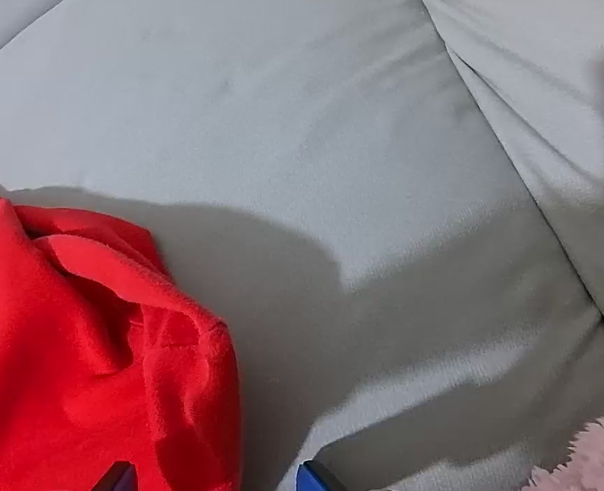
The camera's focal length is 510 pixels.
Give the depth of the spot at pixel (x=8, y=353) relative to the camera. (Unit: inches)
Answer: 8.1
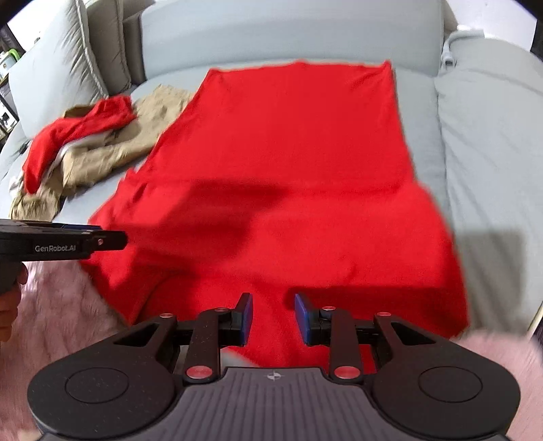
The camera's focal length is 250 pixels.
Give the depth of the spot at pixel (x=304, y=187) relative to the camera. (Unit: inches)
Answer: 9.8
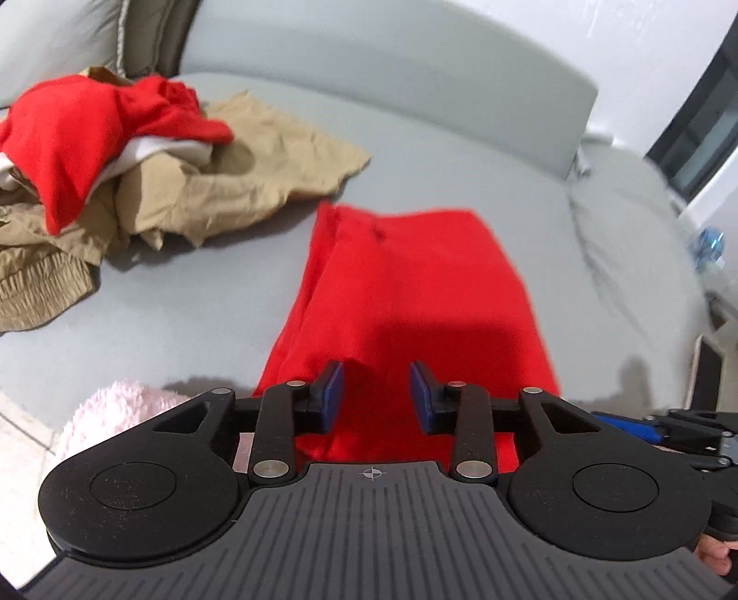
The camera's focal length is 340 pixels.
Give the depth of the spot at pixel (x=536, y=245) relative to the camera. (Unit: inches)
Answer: 17.7
